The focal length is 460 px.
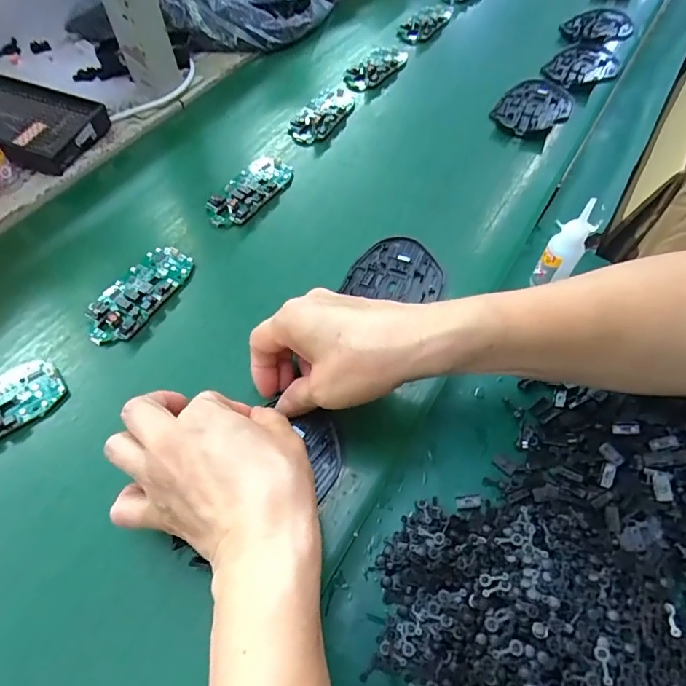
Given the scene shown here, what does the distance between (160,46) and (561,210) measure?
431 millimetres

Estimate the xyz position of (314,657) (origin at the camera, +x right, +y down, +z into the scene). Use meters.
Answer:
(-0.010, 0.116, 0.168)

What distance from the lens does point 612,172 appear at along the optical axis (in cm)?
43.9

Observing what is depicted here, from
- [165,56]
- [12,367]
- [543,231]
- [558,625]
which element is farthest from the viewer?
[165,56]

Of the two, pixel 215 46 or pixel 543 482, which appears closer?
pixel 543 482

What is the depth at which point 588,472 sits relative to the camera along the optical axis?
27.1 centimetres

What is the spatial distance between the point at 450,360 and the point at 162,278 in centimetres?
25.2

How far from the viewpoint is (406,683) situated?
0.736 ft

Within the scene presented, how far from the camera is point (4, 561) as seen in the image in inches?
10.71

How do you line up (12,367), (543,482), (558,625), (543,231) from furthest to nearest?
(543,231)
(12,367)
(543,482)
(558,625)

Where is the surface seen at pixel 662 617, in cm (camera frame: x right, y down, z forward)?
(16.1, 13.9, 23.0)

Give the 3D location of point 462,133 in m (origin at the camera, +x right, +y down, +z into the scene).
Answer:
(0.128, -0.224, 0.488)

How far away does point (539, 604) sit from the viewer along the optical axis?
219mm

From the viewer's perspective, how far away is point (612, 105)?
0.501m

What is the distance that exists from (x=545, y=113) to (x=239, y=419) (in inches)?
18.83

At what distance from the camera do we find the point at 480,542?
0.248 metres

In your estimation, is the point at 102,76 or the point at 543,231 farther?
the point at 102,76

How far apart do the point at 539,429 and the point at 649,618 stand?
0.108m

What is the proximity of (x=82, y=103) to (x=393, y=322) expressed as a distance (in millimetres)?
446

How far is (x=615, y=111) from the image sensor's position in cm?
49.9

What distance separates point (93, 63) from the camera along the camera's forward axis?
0.558 metres

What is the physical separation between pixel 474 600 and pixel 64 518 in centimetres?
25.4

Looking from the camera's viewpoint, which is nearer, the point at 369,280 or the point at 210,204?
the point at 369,280
